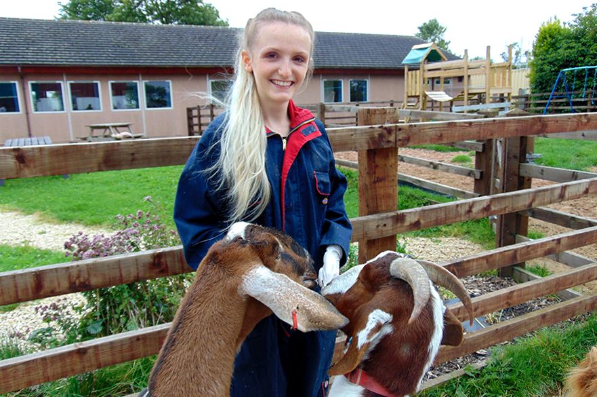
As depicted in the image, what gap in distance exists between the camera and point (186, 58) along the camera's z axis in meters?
22.5

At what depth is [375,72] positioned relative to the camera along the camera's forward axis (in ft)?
87.9

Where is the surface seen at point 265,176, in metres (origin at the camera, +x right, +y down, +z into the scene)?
(-0.15, -0.10, 2.19)

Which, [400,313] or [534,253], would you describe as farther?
[534,253]

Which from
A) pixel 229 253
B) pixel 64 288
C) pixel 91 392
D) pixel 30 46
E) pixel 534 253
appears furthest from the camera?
pixel 30 46

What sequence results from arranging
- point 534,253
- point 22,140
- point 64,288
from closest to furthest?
point 64,288
point 534,253
point 22,140

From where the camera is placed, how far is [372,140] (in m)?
3.21

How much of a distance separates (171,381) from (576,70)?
82.1ft

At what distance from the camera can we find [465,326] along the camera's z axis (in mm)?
4504

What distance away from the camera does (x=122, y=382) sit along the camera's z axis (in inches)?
136

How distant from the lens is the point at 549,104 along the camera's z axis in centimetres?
2173

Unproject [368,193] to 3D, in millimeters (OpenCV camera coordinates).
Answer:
(492, -33, 3393)

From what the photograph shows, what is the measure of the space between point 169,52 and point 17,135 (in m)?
7.55

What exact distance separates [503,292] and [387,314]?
2198 mm

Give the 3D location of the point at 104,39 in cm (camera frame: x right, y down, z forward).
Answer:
(-909, -747, 2258)

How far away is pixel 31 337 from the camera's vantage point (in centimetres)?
373

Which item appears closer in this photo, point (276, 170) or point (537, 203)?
point (276, 170)

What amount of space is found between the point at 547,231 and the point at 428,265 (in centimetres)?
576

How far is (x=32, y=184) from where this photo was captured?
1186 cm

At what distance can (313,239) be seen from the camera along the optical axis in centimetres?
239

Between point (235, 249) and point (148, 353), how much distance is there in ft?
3.92

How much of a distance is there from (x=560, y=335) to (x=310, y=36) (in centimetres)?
348

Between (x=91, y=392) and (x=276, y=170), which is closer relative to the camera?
(x=276, y=170)
